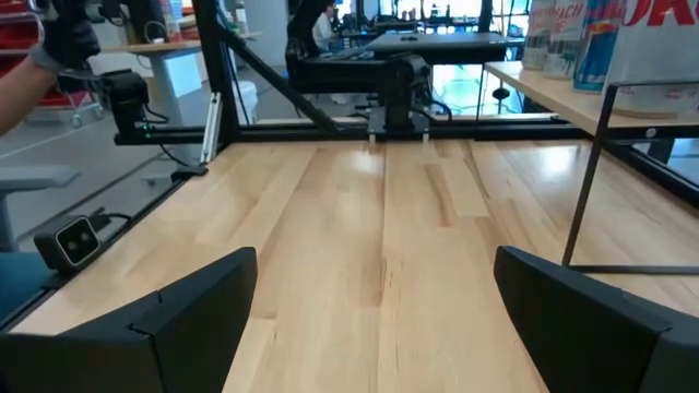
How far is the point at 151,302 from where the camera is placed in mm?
69

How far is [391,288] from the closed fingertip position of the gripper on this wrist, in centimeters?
26.4

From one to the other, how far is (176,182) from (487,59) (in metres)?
0.926

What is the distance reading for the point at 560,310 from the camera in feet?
0.255

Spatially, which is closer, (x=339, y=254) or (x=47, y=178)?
(x=339, y=254)

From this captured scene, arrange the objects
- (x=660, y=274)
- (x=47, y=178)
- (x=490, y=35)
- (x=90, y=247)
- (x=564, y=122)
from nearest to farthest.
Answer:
(x=660, y=274)
(x=90, y=247)
(x=564, y=122)
(x=47, y=178)
(x=490, y=35)

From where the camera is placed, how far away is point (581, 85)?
0.399 metres

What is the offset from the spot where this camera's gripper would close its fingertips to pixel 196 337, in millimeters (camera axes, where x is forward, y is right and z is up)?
(-37, -41, -10)

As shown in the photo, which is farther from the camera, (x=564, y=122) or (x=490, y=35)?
(x=490, y=35)

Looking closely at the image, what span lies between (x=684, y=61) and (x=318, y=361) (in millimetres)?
376

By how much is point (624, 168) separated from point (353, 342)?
1.799 ft

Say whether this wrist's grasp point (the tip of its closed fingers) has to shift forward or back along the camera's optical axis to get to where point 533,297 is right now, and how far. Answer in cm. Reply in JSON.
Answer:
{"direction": "back", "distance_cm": 2.2}

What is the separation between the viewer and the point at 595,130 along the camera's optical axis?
0.315 metres

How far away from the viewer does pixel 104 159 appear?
284.2 centimetres

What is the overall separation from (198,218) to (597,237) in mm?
516

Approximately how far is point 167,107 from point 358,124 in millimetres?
2006

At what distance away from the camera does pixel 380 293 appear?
355mm

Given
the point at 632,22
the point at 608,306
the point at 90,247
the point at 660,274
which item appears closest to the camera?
the point at 608,306

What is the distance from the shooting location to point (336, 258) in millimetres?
408

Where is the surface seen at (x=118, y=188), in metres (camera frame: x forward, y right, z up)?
(2.481, -1.613, 0.070)

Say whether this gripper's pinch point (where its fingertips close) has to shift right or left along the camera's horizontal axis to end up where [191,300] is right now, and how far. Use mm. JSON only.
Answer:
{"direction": "left", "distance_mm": 42}

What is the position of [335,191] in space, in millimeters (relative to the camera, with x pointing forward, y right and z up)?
(554, -17, 10)

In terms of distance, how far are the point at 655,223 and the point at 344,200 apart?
399 millimetres

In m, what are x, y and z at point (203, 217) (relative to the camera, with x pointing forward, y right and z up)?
(0.503, -0.204, -0.028)

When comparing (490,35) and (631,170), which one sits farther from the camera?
(490,35)

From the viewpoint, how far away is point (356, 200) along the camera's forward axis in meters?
0.526

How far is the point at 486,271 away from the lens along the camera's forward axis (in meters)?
0.375
